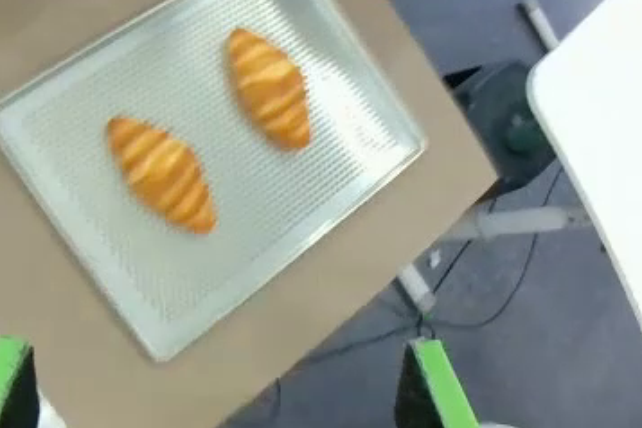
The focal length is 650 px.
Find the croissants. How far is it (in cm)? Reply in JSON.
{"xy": [164, 171], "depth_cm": 61.6}
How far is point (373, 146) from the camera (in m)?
0.74
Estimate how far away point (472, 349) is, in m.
1.78
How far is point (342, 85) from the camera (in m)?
0.74
